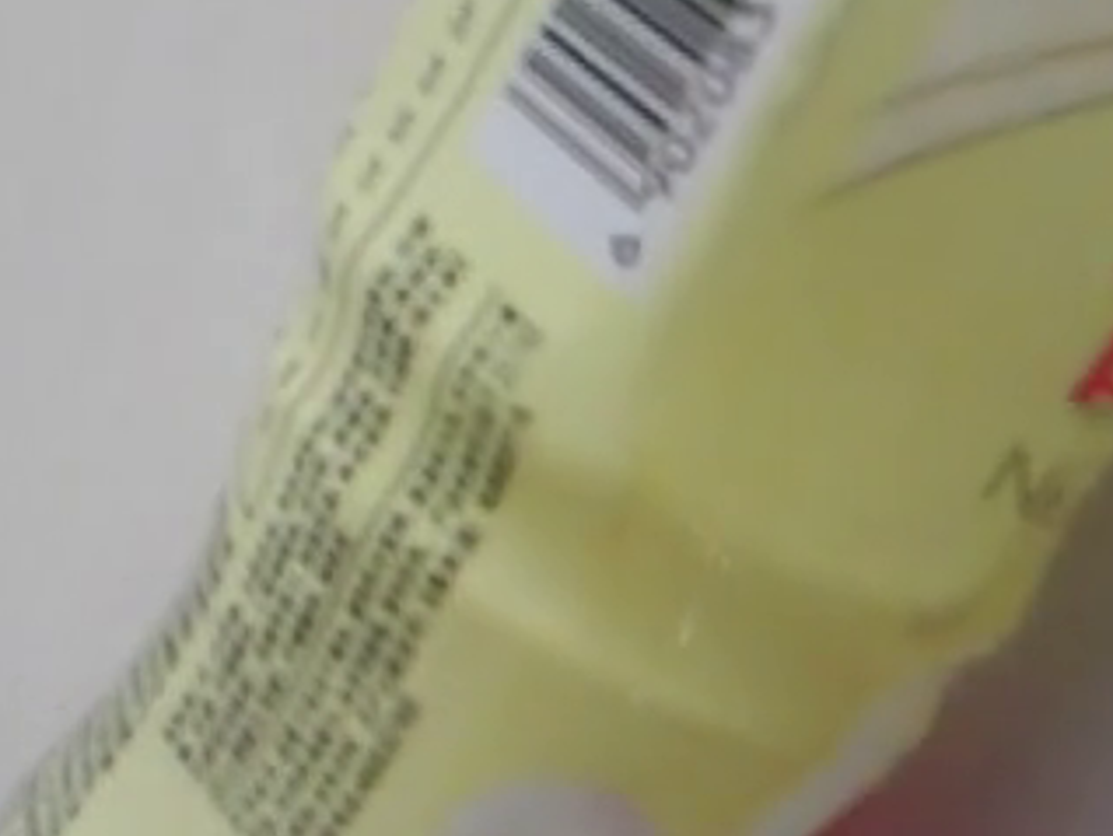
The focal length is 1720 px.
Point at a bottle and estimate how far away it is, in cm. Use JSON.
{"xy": [621, 540], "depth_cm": 10.9}
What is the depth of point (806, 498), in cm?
10.7
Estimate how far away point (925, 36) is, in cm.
9.7
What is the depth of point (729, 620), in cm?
11.1
